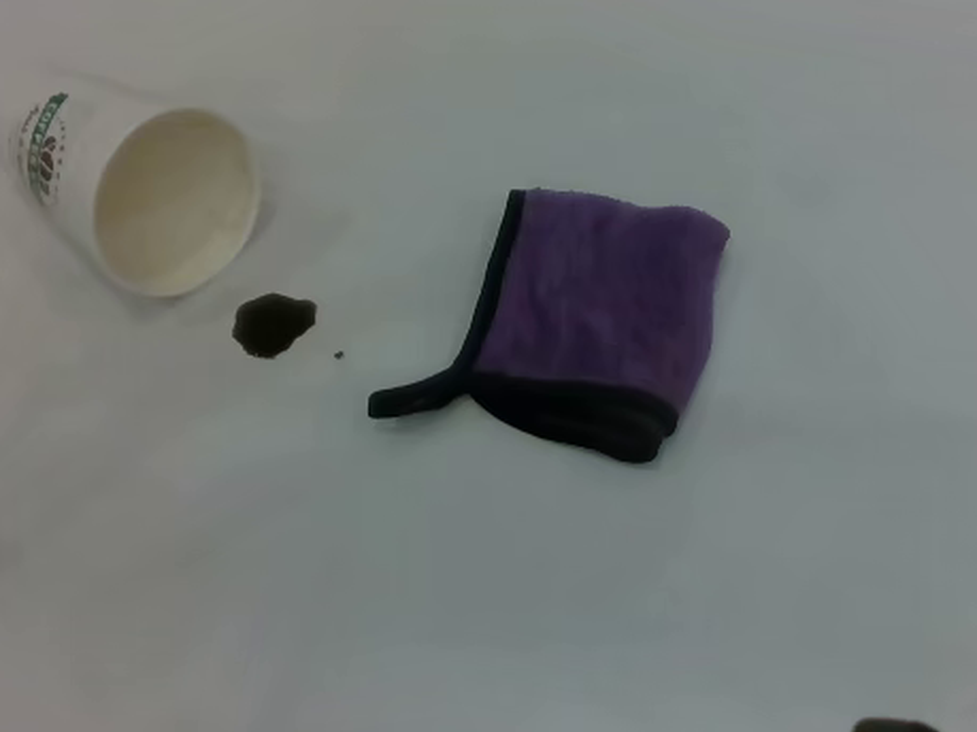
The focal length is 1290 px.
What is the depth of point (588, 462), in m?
0.562
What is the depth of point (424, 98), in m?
0.682
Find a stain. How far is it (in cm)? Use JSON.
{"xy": [271, 326], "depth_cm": 61.2}
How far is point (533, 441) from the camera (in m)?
0.569
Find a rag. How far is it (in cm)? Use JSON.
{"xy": [597, 322], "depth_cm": 57.8}
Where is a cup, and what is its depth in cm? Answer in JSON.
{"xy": [137, 192], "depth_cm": 60.2}
